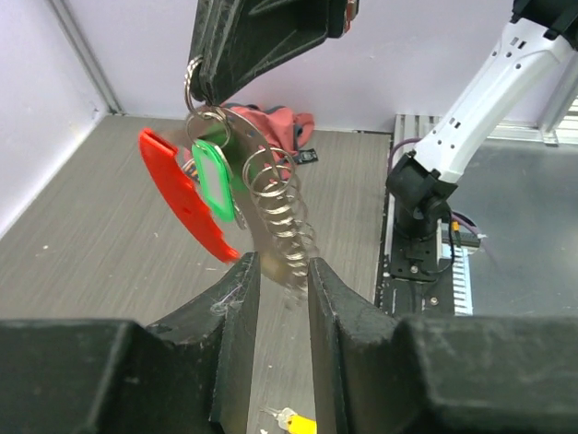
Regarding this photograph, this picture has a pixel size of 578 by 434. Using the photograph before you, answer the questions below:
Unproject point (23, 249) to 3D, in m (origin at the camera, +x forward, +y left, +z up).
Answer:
(0.662, 0.494, -0.060)

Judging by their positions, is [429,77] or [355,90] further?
[355,90]

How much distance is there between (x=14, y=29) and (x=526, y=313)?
1012mm

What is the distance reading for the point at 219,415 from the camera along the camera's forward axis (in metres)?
0.072

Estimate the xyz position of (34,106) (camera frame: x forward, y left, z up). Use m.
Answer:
(0.746, 0.531, 0.231)

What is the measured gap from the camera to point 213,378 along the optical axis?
0.060m

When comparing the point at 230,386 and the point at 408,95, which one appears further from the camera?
the point at 408,95

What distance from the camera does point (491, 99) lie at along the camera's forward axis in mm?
422

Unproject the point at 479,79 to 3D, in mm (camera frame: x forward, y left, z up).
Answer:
(432, -229, 165)

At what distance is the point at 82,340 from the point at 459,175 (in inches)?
20.21

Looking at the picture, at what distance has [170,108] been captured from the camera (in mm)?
924

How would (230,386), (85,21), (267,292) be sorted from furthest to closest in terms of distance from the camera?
(85,21)
(267,292)
(230,386)

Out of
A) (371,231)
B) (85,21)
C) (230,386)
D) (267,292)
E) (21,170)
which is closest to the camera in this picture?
(230,386)

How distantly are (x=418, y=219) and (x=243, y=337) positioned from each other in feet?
1.568

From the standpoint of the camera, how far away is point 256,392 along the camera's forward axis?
47.1cm

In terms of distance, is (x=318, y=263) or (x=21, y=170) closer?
(x=318, y=263)

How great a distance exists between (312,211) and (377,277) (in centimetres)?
16.9

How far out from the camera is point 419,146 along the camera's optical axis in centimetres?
49.1

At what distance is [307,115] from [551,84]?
467 millimetres

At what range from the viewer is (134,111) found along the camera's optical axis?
0.962 m

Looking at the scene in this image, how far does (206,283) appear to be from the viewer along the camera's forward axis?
0.582m

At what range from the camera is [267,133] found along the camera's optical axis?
0.723 meters

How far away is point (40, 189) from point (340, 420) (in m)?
0.881
